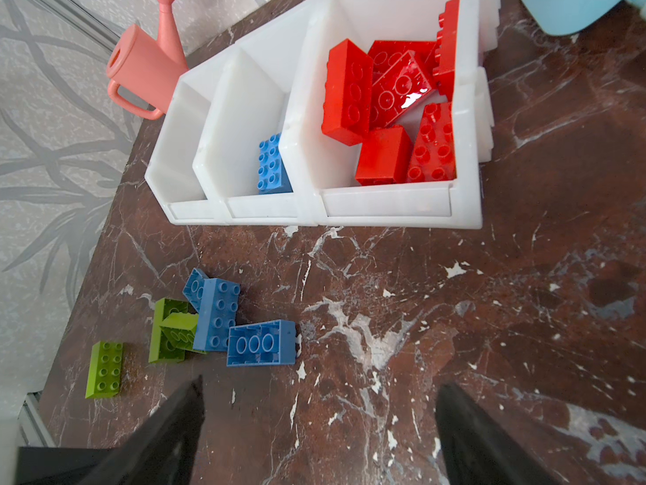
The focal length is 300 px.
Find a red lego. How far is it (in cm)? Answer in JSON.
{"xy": [350, 64], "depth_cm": 21.8}
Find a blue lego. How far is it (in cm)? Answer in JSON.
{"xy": [274, 183], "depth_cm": 29.9}
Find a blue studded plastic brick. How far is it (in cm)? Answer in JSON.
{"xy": [262, 345], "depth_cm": 25.0}
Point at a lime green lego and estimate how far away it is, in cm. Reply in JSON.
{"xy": [107, 352], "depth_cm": 41.1}
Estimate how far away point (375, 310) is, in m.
0.224
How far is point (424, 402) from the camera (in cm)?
18.6
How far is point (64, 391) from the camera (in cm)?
50.3
